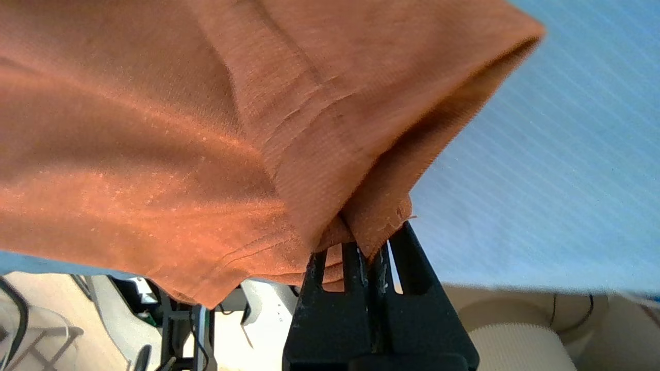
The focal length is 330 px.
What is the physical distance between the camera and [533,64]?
184 millimetres

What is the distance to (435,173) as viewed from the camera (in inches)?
8.70
